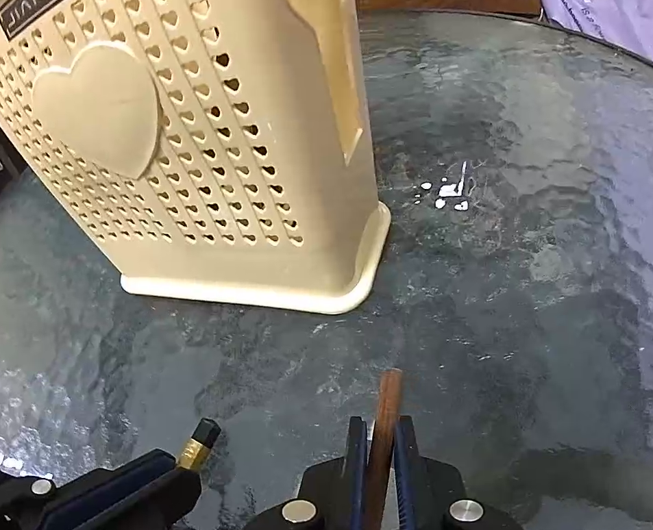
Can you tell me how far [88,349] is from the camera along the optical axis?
188 millimetres

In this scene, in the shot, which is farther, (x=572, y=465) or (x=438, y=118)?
(x=438, y=118)

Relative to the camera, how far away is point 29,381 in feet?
0.610

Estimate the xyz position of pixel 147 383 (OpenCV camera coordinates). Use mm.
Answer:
(-78, 48, 165)

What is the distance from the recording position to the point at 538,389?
0.406 feet

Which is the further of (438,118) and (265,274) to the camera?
(438,118)

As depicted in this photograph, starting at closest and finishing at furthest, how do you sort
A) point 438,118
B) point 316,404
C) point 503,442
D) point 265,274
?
point 503,442, point 316,404, point 265,274, point 438,118

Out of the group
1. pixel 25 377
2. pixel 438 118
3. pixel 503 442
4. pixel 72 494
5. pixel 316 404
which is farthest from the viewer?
pixel 438 118

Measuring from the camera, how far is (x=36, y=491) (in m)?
0.085

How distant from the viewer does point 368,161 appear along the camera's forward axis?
0.156 m

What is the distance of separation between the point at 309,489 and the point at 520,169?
0.185 meters

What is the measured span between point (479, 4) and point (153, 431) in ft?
2.147

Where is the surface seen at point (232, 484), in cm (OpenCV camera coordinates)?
(-3.4, 7.3, 12.8)

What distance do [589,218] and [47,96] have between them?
223 millimetres

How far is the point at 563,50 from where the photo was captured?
0.304 meters

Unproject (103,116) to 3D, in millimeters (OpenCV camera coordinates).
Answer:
(-69, -47, 111)

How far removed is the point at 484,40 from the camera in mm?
335

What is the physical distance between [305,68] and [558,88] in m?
0.245

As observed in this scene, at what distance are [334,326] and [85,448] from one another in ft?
0.405

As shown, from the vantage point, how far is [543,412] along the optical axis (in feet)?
0.387

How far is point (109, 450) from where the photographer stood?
0.147 meters

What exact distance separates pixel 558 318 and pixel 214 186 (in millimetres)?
130
